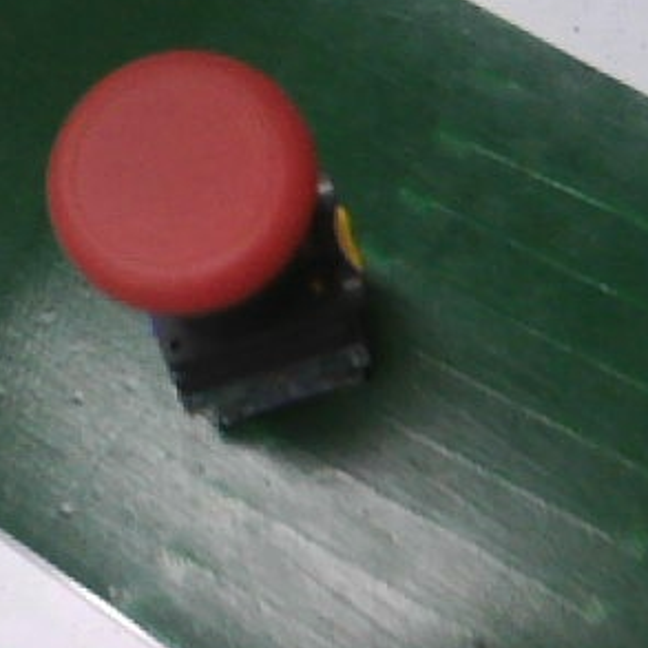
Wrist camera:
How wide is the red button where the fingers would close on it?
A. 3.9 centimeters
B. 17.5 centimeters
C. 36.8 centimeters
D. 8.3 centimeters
A. 3.9 centimeters
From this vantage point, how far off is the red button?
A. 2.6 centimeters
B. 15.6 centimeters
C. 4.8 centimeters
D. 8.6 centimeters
B. 15.6 centimeters
